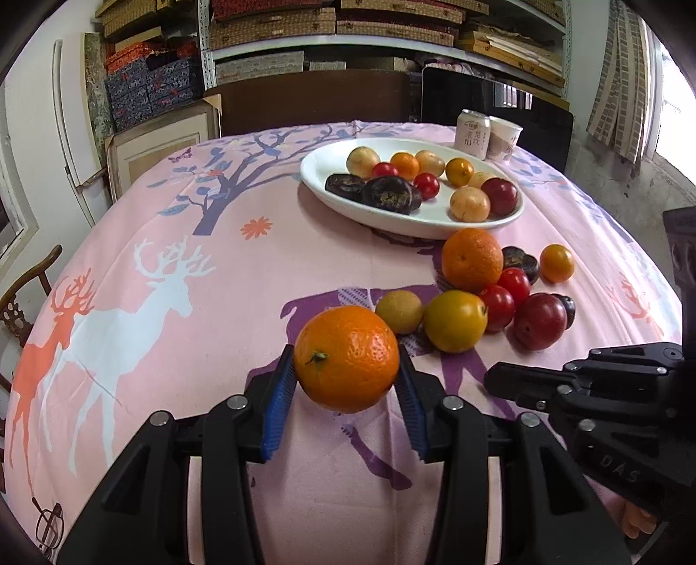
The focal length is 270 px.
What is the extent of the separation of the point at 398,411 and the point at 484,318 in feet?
0.23

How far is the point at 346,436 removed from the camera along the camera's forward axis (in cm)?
12.0

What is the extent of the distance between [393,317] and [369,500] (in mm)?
101

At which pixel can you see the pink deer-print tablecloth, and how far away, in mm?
(173, 243), 230 mm

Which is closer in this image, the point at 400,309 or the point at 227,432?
the point at 227,432

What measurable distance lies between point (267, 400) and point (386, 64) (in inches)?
52.19

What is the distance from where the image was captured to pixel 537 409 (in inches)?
3.73

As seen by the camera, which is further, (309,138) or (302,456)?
(309,138)

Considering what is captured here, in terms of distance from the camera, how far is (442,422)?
71 mm

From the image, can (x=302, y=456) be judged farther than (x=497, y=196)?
No

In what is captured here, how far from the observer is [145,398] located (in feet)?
0.39

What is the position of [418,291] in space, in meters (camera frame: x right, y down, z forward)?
(0.054, 0.003, 0.188)

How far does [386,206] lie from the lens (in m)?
0.22

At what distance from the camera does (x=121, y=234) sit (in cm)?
23.5

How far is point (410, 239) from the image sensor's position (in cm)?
22.9

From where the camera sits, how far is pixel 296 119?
0.96 meters

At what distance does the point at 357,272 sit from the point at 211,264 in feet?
0.40

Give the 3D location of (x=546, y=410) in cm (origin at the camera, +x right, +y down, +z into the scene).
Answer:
(9.5, 5.8, 8.9)

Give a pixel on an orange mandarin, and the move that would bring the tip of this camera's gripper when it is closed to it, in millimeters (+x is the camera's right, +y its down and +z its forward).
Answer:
(346,358), offset (1, -10, -39)
